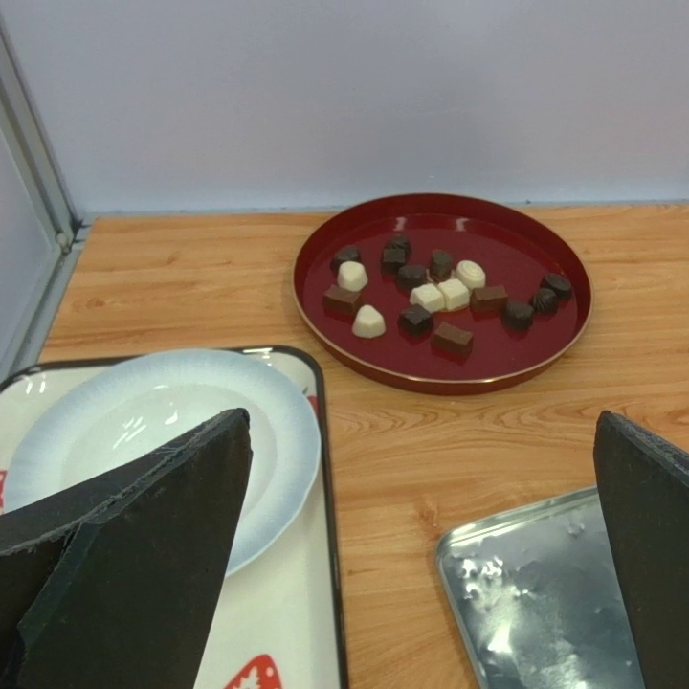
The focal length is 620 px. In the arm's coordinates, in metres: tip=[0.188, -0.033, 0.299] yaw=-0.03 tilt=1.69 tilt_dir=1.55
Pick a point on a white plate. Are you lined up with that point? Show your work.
White plate: at (154, 395)
Going straight down, the gripper lands: below the image
Error right in the image: about -0.200 m
Error up in the image: about 0.231 m
Image right, in the arm's axes = (cos(yaw), sin(yaw)) = (cos(-0.03), sin(-0.03)) = (1.000, -0.030)
Image up, in the arm's axes = (-sin(yaw), cos(yaw)) = (0.030, 1.000)
Move = error right * image right + error up * image up = -0.200 * (1.000, -0.030) + 0.231 * (0.030, 1.000) = (-0.193, 0.237) m
Goal = tip + move = (0.188, -0.033) + (-0.193, 0.237) = (-0.005, 0.204) m
Length of the move = sqrt((-0.193)^2 + 0.237^2) = 0.306 m
Lined up (within 0.02 m)? 0.306 >= 0.02, so no
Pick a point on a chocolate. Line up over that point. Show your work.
Chocolate: at (452, 338)
Going straight down, the gripper lands: below the image
Error right in the image: about 0.037 m
Error up in the image: about 0.329 m
Image right, in the arm's axes = (cos(yaw), sin(yaw)) = (cos(-0.03), sin(-0.03)) = (1.000, -0.030)
Image up, in the arm's axes = (-sin(yaw), cos(yaw)) = (0.030, 1.000)
Move = error right * image right + error up * image up = 0.037 * (1.000, -0.030) + 0.329 * (0.030, 1.000) = (0.047, 0.328) m
Goal = tip + move = (0.188, -0.033) + (0.047, 0.328) = (0.235, 0.295) m
Length of the move = sqrt(0.047^2 + 0.328^2) = 0.331 m
Lined up already (within 0.02 m)? 0.331 >= 0.02, so no
